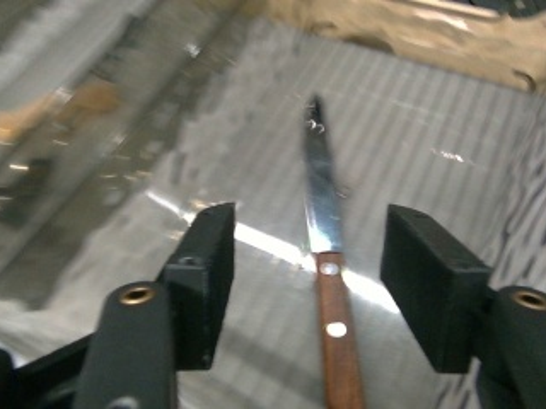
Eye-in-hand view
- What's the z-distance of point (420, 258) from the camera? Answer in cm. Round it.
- About 8cm.
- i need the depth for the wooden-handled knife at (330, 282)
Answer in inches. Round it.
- About 7in.
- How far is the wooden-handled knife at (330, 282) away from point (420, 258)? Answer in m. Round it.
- About 0.10m.
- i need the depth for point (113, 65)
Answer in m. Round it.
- About 0.27m.
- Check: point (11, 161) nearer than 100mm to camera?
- Nope.
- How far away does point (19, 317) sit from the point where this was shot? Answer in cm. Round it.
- About 19cm.
